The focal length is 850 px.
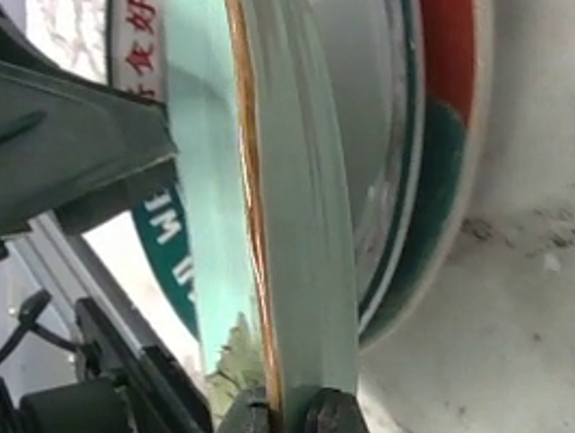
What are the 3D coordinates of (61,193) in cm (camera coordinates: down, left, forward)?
(-0.6, 6.3, 24.5)

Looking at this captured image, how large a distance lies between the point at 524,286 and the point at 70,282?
441 mm

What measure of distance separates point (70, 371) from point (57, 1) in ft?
0.813

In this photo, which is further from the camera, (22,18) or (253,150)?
(22,18)

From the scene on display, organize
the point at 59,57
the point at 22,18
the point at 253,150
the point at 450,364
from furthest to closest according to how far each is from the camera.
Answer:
1. the point at 22,18
2. the point at 59,57
3. the point at 450,364
4. the point at 253,150

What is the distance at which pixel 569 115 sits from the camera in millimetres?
211

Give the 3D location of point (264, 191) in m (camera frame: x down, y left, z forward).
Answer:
(-0.004, 0.003, 0.131)

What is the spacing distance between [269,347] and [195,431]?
343 mm

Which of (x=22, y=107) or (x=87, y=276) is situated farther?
(x=87, y=276)

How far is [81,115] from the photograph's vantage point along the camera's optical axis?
9.57 inches

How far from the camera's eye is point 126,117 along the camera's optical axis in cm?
24.4

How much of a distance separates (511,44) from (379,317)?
8.4cm

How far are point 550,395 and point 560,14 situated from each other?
0.100 m

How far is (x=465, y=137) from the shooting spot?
205 mm

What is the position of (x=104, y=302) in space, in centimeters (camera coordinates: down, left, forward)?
(5.6, 11.7, 55.3)

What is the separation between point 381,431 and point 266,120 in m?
0.194

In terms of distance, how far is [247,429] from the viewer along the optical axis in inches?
4.70

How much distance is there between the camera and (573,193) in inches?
8.39

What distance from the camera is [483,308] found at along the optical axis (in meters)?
0.247

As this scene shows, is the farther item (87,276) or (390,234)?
(87,276)

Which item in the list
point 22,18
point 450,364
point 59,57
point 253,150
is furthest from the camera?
point 22,18

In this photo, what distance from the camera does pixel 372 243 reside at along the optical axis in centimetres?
24.6

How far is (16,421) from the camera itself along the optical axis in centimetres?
46.5
